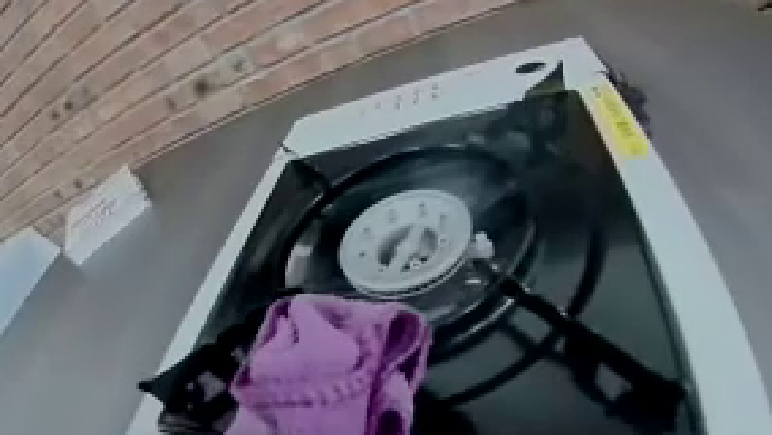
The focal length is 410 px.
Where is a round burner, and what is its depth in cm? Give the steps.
Location: (414, 235)
Edges: (343, 272), (470, 216)
Size in the image = √((470 - 343)² + (272 - 216)²) = 139 px
Actual size ≈ 6.7 cm
Depth = focal length · actual size / size in the image = 410 · 6.7 / 139 = 19.8 cm
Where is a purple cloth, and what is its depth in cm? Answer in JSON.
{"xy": [330, 417], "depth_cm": 9.5}
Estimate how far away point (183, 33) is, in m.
0.719
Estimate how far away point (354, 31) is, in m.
0.685
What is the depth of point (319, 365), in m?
0.100
